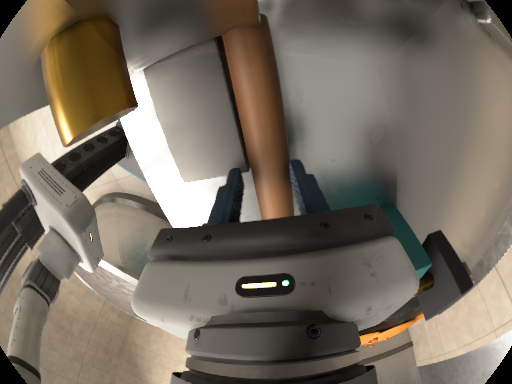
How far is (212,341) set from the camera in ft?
0.111

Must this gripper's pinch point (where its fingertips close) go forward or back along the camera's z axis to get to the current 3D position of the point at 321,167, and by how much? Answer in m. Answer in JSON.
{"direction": "forward", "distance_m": 0.022}

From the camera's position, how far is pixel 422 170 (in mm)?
172

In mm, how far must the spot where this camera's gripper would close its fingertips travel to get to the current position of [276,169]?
15

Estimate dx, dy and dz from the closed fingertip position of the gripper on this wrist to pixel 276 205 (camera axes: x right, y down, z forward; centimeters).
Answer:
(1.0, 3.0, 0.7)

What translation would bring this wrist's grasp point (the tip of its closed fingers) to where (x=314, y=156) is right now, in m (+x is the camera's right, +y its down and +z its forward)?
(0.052, -0.020, 0.016)

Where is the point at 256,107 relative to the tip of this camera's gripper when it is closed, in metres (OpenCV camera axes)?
(-0.009, -0.044, -0.042)

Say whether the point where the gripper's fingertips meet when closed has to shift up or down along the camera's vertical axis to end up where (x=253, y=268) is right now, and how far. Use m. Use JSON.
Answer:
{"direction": "down", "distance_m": 0.043}

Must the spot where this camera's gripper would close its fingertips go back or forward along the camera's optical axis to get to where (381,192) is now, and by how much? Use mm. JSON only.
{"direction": "forward", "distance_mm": 34}

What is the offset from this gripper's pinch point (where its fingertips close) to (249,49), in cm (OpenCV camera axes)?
(-1.4, -8.0, -6.6)

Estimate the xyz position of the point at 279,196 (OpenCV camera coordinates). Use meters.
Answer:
(0.022, 0.004, 0.165)

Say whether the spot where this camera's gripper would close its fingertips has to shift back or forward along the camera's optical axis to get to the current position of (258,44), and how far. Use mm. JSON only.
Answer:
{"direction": "back", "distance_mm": 68}

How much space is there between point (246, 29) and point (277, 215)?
6.45 inches

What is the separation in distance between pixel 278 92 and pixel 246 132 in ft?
0.134

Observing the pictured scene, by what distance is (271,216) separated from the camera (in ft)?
0.587

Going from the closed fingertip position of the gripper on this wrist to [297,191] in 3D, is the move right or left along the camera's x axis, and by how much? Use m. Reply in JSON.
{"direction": "right", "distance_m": 0.020}

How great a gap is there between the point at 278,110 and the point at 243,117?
1.08 inches

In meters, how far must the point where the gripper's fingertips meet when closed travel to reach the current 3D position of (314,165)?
0.059

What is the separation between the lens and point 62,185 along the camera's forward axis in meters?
0.255

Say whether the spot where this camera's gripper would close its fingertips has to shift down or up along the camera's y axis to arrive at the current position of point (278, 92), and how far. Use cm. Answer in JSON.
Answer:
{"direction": "up", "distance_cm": 5.8}
